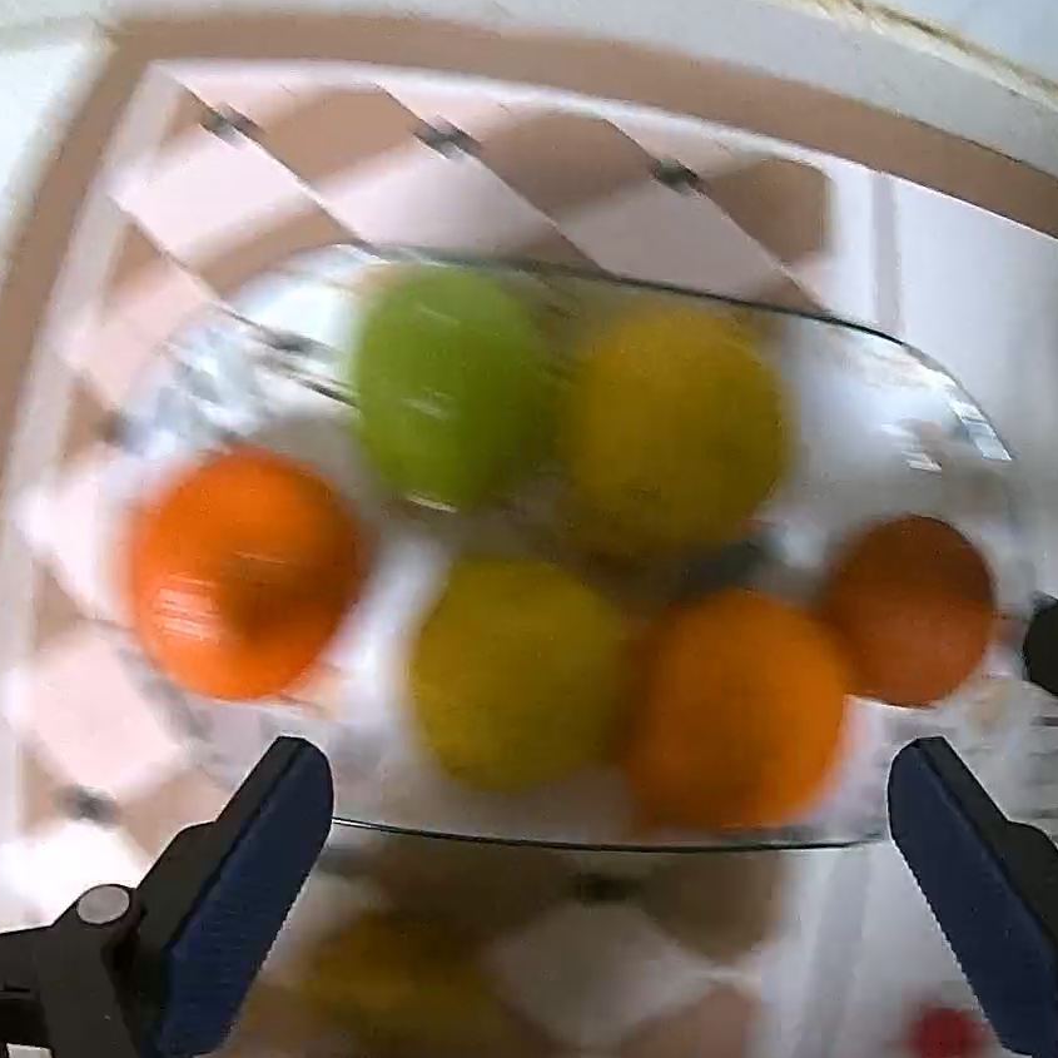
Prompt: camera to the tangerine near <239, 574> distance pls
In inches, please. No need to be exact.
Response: approx. 6 inches

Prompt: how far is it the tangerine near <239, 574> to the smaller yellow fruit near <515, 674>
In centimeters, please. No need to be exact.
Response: approx. 7 centimeters

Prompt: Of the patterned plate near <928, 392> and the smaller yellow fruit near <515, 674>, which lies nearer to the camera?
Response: the smaller yellow fruit

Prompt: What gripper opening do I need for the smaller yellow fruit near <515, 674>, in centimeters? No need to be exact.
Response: approx. 5 centimeters

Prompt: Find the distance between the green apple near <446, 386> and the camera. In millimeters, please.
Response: approx. 171 millimeters

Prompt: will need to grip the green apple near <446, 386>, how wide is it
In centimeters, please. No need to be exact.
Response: approx. 5 centimeters

